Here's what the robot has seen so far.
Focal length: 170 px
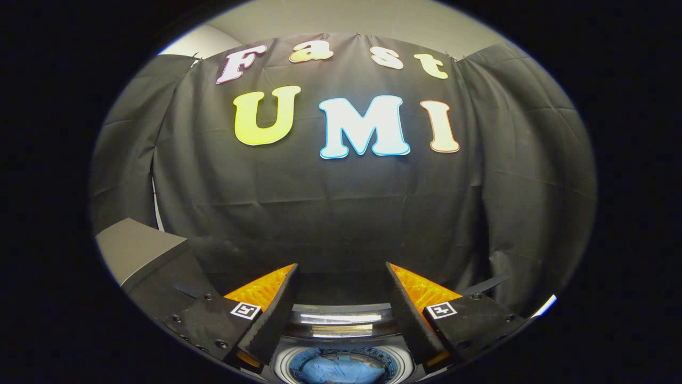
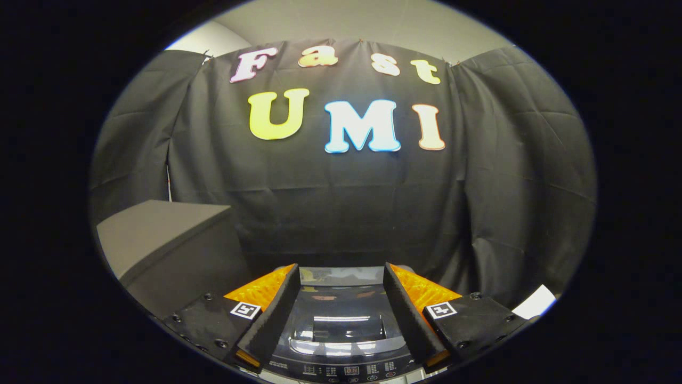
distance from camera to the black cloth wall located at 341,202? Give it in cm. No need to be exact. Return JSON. {"estimate_cm": 85}
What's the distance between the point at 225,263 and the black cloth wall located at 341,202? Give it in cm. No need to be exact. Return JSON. {"estimate_cm": 64}
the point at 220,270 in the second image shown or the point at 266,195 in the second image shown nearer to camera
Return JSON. {"estimate": "point at 220,270 in the second image shown"}
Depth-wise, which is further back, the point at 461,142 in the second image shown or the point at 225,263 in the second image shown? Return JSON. {"estimate": "point at 461,142 in the second image shown"}
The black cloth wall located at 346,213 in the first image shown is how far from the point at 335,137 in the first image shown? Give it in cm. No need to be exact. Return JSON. {"estimate_cm": 36}
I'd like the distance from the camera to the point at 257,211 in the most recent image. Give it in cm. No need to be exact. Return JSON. {"estimate_cm": 81}
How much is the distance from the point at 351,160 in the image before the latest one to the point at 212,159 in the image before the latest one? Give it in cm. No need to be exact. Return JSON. {"estimate_cm": 63}
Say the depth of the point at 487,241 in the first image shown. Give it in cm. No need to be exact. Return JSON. {"estimate_cm": 63}
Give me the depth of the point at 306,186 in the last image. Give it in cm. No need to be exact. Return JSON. {"estimate_cm": 82}
